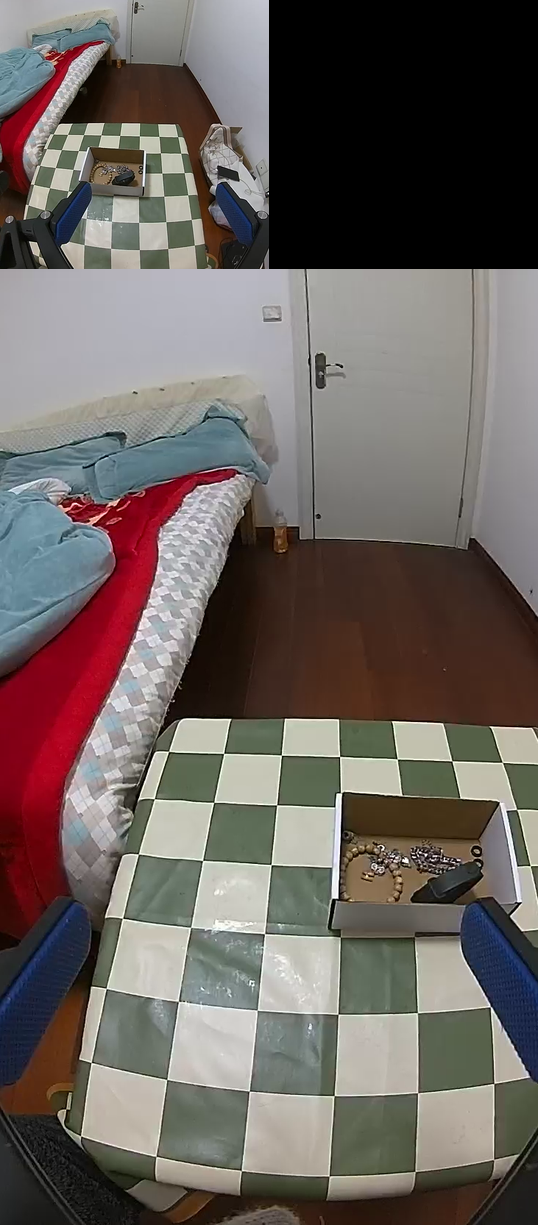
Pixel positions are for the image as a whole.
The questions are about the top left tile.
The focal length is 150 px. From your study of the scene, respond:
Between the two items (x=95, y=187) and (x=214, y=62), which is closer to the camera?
(x=95, y=187)

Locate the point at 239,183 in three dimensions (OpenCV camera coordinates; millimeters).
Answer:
(586, 275, 656)

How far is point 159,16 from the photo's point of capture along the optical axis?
5.461 feet

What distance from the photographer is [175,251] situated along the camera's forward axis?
29.9 centimetres

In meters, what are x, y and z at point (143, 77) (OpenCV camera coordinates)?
(0.105, -0.778, 1.928)

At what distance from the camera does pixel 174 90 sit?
1699 mm

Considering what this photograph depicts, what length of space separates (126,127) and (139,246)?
0.446 m

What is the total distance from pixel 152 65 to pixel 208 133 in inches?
70.55

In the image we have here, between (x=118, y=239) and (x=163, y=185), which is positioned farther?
(x=163, y=185)

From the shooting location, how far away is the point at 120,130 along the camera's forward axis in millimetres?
608

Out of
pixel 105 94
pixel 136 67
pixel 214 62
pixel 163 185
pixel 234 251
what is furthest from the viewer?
pixel 136 67

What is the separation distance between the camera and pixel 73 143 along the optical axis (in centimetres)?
56.4

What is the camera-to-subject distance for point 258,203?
0.508 m

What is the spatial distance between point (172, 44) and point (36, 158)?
2316 millimetres

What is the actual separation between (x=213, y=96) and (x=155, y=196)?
131.4 centimetres

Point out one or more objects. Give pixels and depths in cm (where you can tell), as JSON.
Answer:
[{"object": "green-and-white checkered table", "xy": [115, 229], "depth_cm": 35.0}, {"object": "phone", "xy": [228, 173], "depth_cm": 70.7}, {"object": "shallow cardboard box", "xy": [115, 190], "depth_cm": 39.6}, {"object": "wooden bead bracelet", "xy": [98, 175]}]

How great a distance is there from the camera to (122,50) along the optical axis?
211.6 cm

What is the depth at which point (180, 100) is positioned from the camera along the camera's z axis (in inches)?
61.26
